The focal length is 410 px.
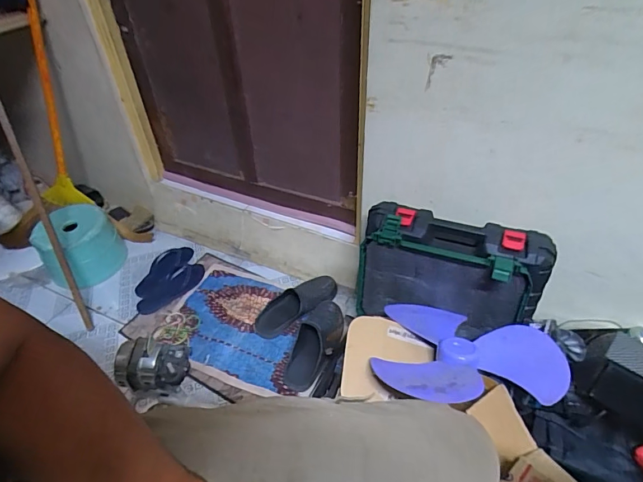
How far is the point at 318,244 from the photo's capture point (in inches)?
50.57

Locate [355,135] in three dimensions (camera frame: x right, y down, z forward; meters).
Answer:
(0.084, -0.266, 1.029)

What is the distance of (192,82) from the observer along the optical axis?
3.943 feet

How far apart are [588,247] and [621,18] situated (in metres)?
0.458

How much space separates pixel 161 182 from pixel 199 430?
4.063 feet

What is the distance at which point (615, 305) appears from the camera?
92.9 cm

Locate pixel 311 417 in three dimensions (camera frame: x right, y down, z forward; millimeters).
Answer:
(-10, 179, 415)

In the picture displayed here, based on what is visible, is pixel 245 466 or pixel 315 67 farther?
pixel 315 67

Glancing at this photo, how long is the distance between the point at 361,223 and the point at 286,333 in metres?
0.379

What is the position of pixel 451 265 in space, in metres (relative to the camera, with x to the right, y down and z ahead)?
(0.288, 0.055, 0.905)

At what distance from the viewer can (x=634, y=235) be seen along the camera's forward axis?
32.89 inches

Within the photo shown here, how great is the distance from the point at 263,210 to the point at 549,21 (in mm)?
921

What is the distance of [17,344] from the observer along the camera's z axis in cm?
33.6

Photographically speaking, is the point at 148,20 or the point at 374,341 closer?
the point at 374,341

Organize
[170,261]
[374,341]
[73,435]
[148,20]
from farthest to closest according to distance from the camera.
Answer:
[170,261] → [148,20] → [374,341] → [73,435]

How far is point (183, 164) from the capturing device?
1.427 meters

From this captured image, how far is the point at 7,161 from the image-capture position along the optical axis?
1.691 meters

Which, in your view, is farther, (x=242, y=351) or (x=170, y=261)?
(x=170, y=261)

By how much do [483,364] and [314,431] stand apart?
1.571 ft

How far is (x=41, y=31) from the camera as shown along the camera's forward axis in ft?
3.774

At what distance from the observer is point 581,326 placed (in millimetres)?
919

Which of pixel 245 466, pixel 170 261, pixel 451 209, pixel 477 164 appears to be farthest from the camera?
pixel 170 261

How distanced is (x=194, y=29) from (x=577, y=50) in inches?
34.60
